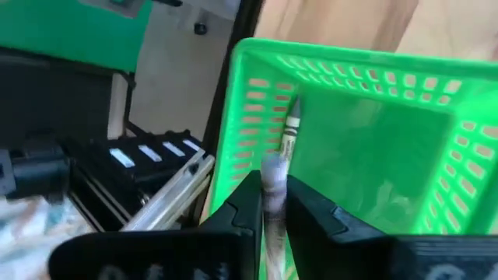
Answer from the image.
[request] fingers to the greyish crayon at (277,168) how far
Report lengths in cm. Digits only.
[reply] 2.1
